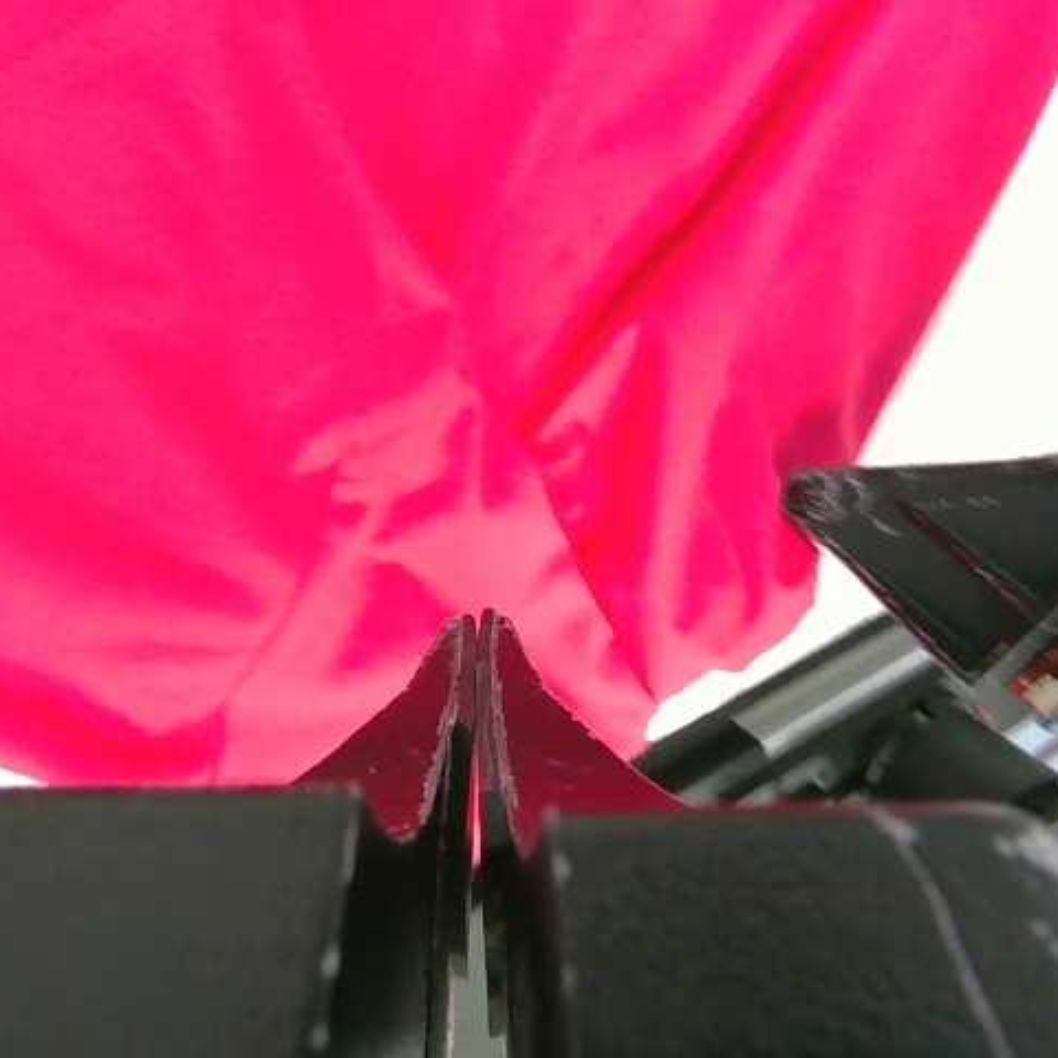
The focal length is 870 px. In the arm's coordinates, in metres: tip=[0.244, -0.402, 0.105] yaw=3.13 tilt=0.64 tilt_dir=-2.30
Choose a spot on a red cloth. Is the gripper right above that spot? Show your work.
Red cloth: at (223, 342)
Spot straight below the gripper: (332, 487)
Gap right in the picture ≈ -0.022 m
Gap up in the picture ≈ 0.039 m
Picture right, in the arm's axes = (cos(yaw), sin(yaw)) = (cos(3.13), sin(3.13)) = (-1.000, 0.012)
Picture up, in the arm's axes = (-sin(yaw), cos(yaw)) = (-0.012, -1.000)
Move = gap right · picture right + gap up · picture up = -0.022 · (-1.000, 0.012) + 0.039 · (-0.012, -1.000) = (0.022, -0.039) m
Goal = tip + move = (0.244, -0.402) + (0.022, -0.039) = (0.266, -0.441) m
Length of the move = √(0.022² + (-0.039)²) = 0.045 m
Lined up (within 0.02 m)? 0.045 ≥ 0.02, so no
